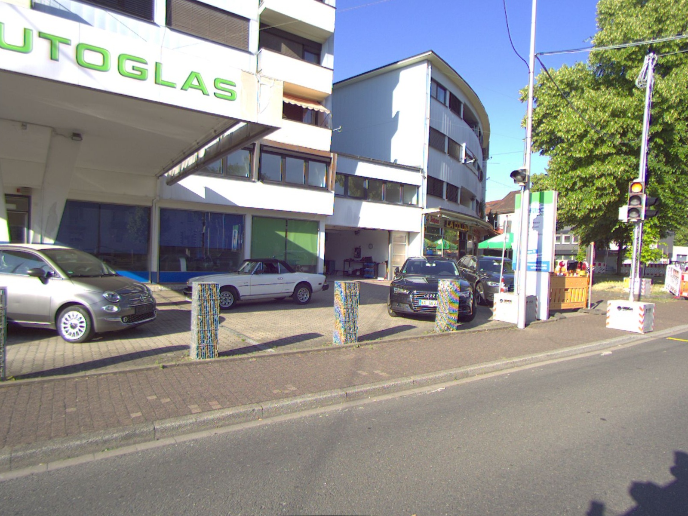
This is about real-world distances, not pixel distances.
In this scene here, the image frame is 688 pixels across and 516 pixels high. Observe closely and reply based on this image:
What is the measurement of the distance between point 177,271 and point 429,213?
14.2 meters

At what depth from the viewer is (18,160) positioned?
1286 centimetres

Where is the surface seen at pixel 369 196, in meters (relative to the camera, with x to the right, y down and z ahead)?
(1.28, -3.00, 21.70)

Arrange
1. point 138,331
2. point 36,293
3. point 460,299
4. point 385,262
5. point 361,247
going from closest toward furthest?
point 36,293, point 138,331, point 460,299, point 385,262, point 361,247

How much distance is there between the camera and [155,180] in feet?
49.5

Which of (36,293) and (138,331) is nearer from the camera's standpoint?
(36,293)

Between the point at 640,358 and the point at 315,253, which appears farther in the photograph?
the point at 315,253

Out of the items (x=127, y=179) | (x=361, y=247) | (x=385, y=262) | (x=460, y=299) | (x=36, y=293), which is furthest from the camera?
(x=361, y=247)

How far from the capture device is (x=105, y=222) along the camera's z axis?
14.9m

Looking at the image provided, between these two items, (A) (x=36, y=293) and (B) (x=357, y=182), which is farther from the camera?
(B) (x=357, y=182)

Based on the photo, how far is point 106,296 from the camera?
6.72 metres

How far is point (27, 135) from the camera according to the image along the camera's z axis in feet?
33.1

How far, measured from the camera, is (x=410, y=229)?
23745 mm

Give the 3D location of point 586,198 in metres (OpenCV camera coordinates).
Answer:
(10.32, -2.43, 18.34)

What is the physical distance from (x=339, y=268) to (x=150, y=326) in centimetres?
1958

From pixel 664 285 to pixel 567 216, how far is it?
5338 millimetres

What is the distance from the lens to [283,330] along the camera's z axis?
7.72 meters

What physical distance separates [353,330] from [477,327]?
2.97 metres

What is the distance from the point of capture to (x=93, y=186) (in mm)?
14036

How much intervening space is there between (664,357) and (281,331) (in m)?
6.25

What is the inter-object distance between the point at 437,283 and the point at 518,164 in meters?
3.05

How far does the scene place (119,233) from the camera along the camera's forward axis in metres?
15.2

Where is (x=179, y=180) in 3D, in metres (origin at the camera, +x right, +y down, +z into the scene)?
(-6.11, -2.77, 15.57)
